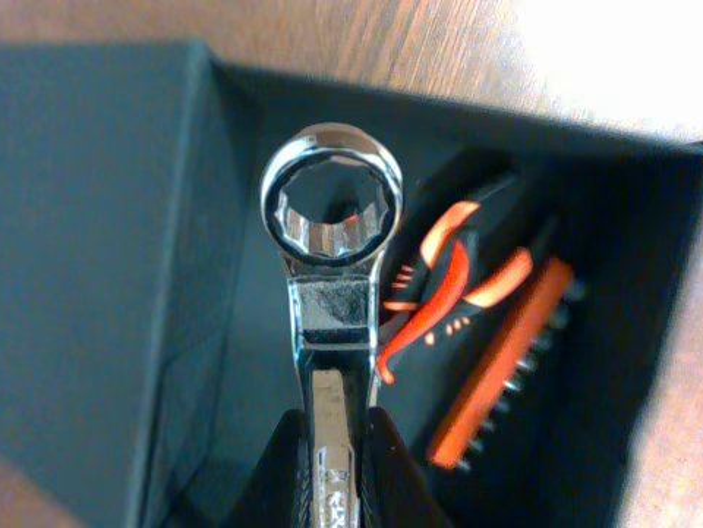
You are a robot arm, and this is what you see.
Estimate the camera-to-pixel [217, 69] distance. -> 17.7 cm
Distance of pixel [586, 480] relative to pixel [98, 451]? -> 20.1 cm
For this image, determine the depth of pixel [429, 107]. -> 19.4 cm
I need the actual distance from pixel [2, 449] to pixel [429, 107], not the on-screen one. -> 25.8 cm
